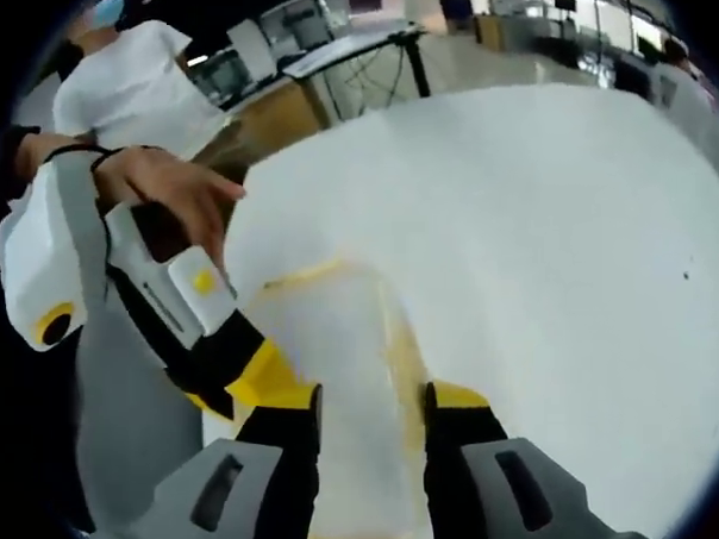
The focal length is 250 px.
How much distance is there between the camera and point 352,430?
167mm

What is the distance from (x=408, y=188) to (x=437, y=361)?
19.4cm

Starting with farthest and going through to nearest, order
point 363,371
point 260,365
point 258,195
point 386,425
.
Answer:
point 258,195, point 363,371, point 386,425, point 260,365

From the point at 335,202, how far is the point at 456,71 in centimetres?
235.6

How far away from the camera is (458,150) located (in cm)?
28.9

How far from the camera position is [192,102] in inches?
18.20

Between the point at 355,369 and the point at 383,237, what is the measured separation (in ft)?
0.431

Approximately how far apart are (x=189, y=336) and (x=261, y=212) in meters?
0.327

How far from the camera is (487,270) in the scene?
0.642ft

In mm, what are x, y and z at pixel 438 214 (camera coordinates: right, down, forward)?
(80, -56, 245)

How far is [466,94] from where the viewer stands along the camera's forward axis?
379 mm

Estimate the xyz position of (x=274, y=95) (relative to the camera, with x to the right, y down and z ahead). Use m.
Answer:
(-0.570, -1.153, 1.315)

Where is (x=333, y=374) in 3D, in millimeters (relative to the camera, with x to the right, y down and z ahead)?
(-22, 87, 197)

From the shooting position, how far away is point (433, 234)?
234 millimetres

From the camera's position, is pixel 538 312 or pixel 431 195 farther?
pixel 431 195

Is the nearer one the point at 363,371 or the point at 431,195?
the point at 363,371

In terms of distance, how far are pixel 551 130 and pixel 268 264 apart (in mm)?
455

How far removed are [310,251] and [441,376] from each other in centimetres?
19.0

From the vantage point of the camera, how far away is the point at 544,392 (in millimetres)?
129

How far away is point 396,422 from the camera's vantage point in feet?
0.524

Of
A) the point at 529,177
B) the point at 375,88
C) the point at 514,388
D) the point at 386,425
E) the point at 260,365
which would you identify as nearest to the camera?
the point at 260,365

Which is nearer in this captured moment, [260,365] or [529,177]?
[260,365]

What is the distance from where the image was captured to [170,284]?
0.227 feet
